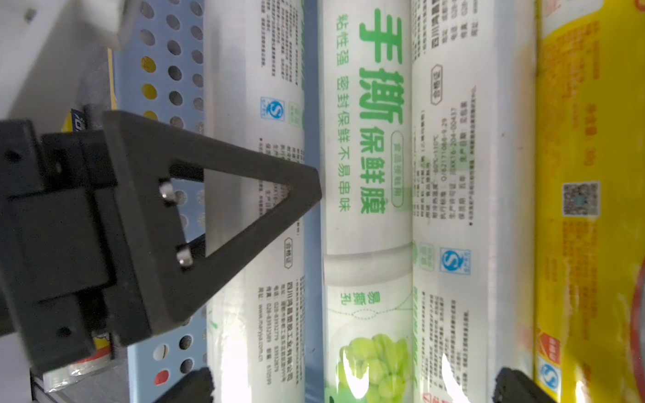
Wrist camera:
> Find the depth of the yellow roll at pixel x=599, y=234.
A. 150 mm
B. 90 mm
B. 90 mm
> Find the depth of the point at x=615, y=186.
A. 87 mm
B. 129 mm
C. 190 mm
A. 87 mm
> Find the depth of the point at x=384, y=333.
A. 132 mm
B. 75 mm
A. 132 mm
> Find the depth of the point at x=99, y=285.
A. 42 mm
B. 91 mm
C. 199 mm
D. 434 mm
B. 91 mm
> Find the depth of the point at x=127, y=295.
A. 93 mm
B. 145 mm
A. 93 mm
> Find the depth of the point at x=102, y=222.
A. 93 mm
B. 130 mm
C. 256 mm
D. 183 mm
A. 93 mm
